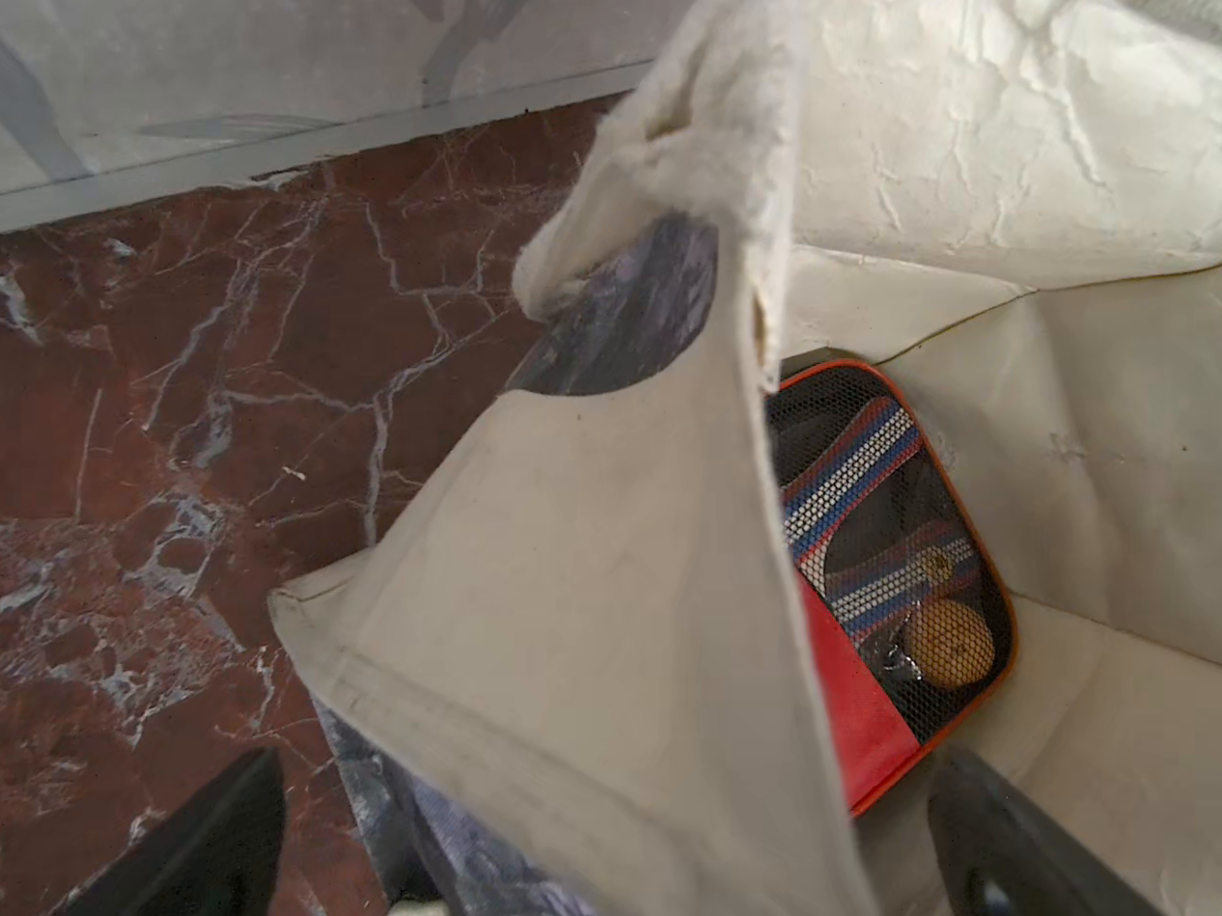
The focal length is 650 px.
From the image, the width of the tan ball is estimated at four centimetres.
From where the picture was taken, the tan ball is about thirty-one centimetres away.
